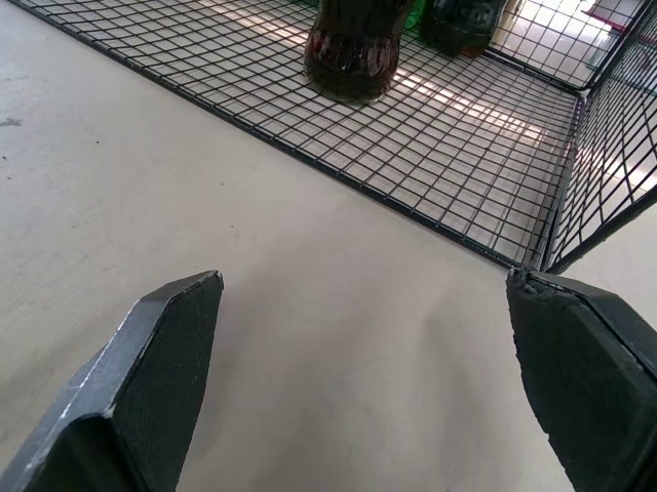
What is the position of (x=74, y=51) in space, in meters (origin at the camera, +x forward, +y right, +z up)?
(0.199, -0.123, 0.096)

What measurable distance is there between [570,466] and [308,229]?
108 millimetres

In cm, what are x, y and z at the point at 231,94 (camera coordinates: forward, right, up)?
(20.9, -4.7, 7.7)

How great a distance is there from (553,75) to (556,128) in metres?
0.101

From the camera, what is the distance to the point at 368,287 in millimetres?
142

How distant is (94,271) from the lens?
0.121 m

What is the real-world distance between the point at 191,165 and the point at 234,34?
14.0cm

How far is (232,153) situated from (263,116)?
38mm

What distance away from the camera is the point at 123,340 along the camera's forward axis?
0.065 metres

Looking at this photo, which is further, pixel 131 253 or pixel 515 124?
pixel 515 124

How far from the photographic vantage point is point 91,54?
20.1 cm

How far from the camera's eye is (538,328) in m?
0.083

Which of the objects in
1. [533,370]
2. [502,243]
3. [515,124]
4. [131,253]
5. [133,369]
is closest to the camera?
[133,369]

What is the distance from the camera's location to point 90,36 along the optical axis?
8.30 inches

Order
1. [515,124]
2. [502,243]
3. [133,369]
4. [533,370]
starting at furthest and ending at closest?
[515,124]
[502,243]
[533,370]
[133,369]

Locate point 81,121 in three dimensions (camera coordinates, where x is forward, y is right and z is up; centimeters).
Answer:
(16.6, -10.0, 5.1)

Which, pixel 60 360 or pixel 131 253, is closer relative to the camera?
pixel 60 360

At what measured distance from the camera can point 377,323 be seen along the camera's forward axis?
13.2cm

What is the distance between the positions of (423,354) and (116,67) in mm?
195

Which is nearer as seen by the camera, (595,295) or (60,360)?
(595,295)

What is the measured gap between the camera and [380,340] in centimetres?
12.8

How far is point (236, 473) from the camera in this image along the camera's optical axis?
93 millimetres

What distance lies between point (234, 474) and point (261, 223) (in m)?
0.085
